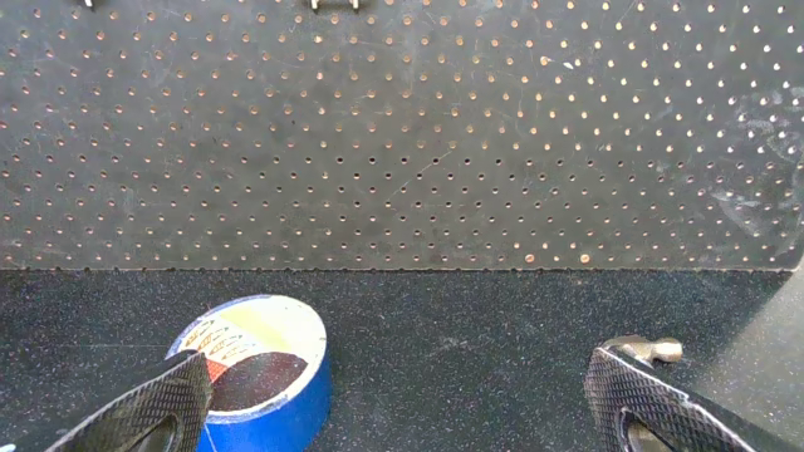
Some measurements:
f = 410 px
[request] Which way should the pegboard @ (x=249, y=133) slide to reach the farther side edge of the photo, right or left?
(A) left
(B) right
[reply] B
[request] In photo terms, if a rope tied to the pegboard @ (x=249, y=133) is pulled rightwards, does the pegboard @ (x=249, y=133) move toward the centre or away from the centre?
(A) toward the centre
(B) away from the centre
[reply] A
